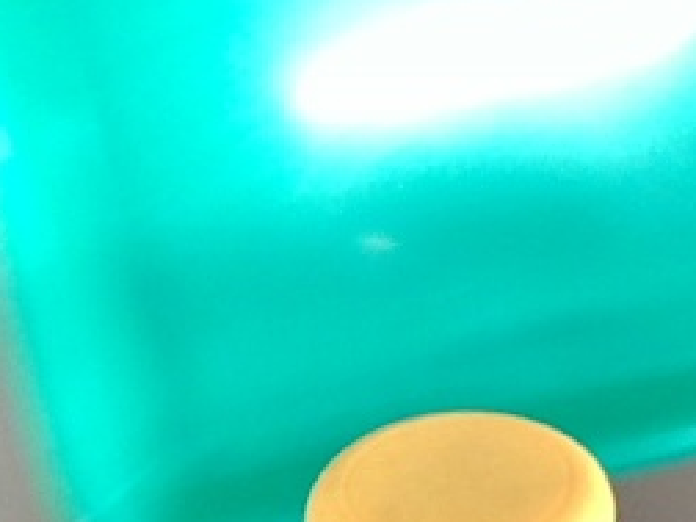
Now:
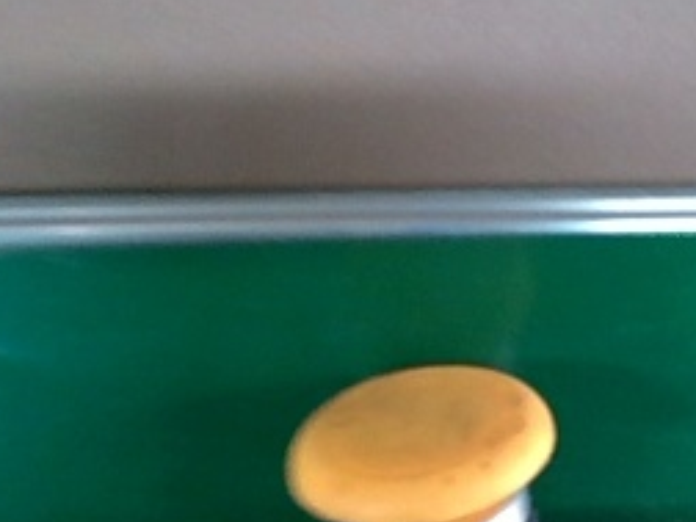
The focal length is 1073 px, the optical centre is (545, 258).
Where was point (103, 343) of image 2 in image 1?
out of view
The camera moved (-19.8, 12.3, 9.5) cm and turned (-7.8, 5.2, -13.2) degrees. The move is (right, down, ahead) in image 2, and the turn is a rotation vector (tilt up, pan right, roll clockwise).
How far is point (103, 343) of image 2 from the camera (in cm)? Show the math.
In image 1: out of view, so can't triangulate
Estimated depth ≈ 17.3 cm
